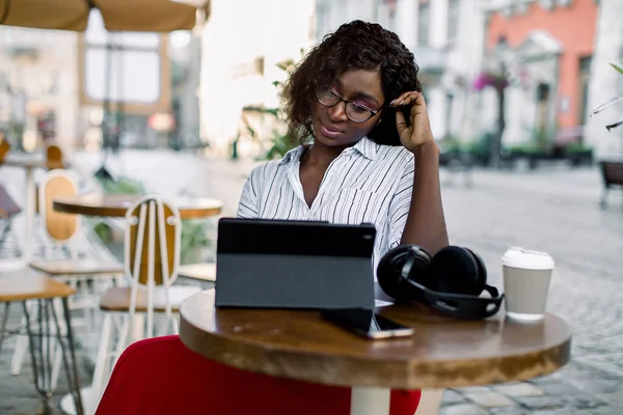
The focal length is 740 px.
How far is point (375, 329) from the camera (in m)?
1.18
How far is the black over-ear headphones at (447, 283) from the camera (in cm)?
134.5
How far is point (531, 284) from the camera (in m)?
1.28
